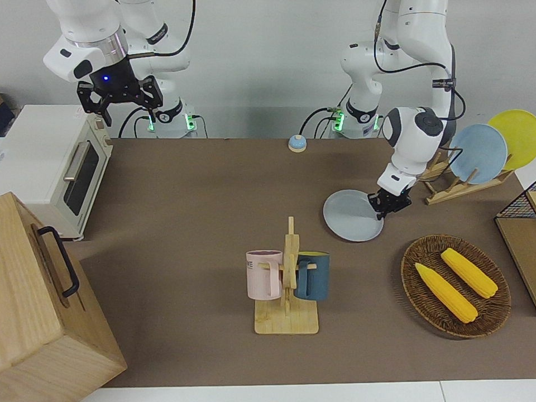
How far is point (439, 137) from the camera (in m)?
0.787
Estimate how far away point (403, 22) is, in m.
0.817
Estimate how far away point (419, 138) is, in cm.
78.9
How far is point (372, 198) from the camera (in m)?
0.983
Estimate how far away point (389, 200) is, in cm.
96.8
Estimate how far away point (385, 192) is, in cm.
94.5
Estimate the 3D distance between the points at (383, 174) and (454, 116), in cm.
23.0
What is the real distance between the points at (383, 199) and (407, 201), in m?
0.076
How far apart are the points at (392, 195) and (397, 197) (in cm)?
1.8
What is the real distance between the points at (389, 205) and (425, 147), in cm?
25.0
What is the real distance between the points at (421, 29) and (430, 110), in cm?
19.6
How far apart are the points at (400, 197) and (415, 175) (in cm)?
8.9
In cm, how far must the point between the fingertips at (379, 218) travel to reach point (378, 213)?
3.2
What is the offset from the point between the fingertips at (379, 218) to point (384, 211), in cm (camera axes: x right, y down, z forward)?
0.1, -2.2, -4.3
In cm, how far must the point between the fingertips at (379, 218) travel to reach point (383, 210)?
5.3
